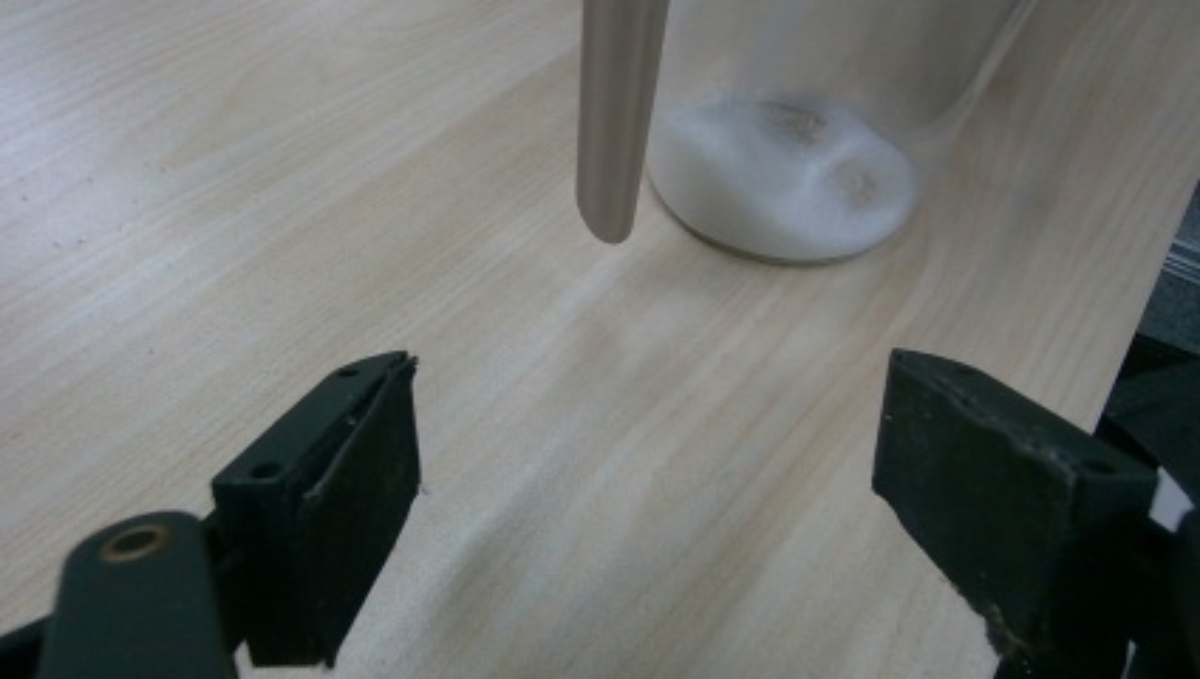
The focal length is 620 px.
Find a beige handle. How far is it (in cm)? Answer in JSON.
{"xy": [607, 97], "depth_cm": 11.5}
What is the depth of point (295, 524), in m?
0.061
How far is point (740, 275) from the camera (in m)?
0.167
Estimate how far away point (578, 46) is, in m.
0.226
